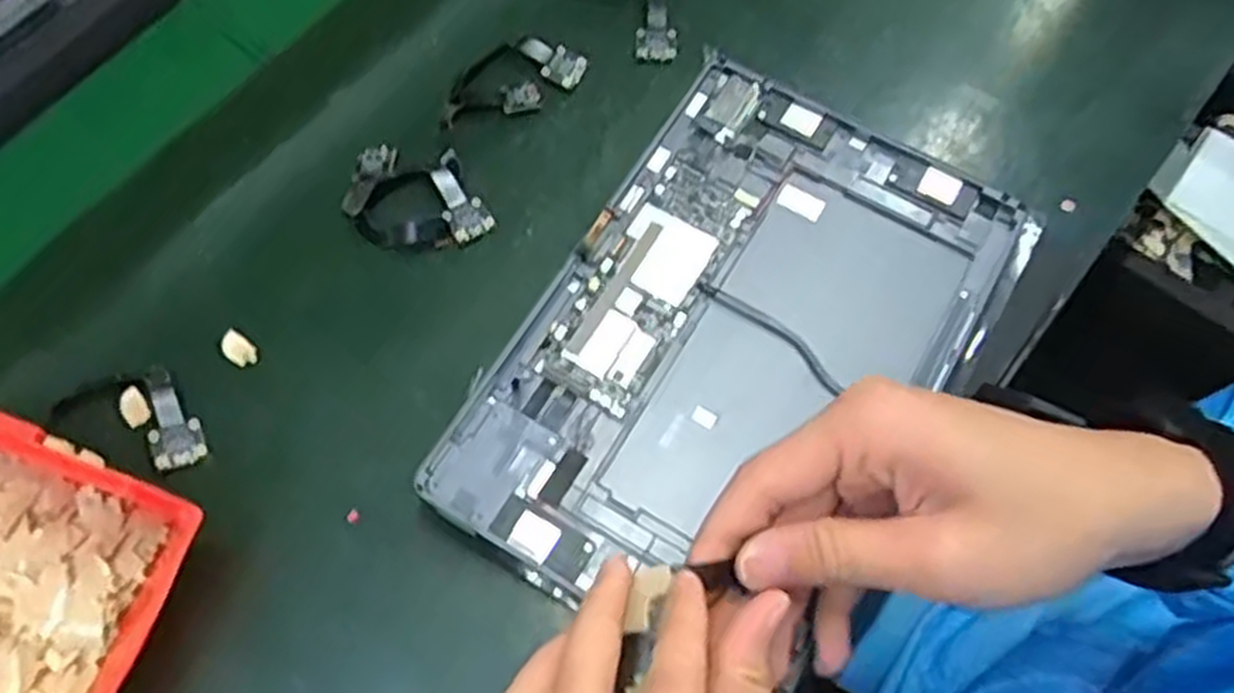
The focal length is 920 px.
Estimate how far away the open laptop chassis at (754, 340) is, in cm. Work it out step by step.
Edges: (897, 141), (560, 601)
True size ~ 25.0 cm
Size in pixels = sqrt((897 - 560)**2 + (601 - 141)**2) = 570 px
Distance from the camera = focal length * true size / size in pixels = 920 * 25.0 / 570 = 40.4 cm
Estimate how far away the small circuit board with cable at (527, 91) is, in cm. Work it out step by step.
Edges: (446, 101), (589, 62)
True size ~ 7.8 cm
Size in pixels = sqrt((589 - 446)**2 + (101 - 62)**2) = 148 px
Distance from the camera = focal length * true size / size in pixels = 920 * 7.8 / 148 = 48.5 cm
